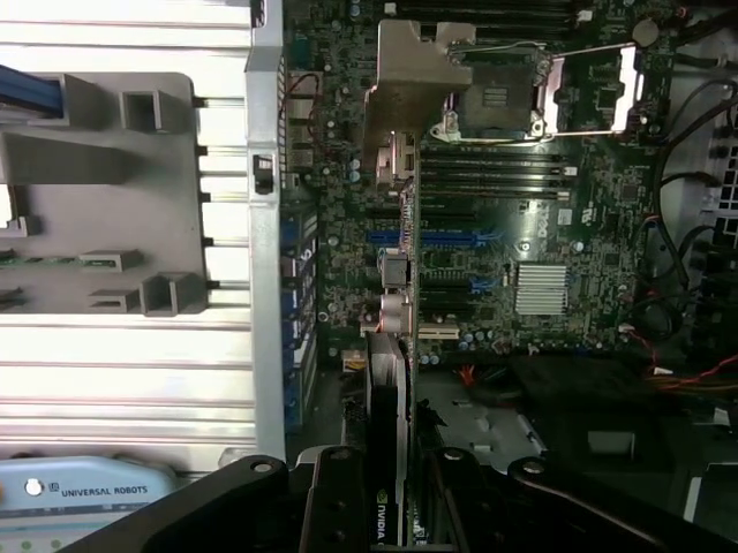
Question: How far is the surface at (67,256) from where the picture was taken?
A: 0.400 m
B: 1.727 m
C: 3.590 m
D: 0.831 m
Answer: A

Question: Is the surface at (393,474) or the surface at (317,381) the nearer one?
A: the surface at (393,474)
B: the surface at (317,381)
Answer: A

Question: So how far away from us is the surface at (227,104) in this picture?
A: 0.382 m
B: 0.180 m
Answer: A

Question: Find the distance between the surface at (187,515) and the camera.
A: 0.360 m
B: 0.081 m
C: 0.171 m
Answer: B

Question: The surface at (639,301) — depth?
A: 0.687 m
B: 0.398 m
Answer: B

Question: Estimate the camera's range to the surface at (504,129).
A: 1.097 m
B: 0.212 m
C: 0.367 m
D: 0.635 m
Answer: C

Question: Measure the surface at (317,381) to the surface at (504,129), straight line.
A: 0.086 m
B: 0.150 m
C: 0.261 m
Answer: C

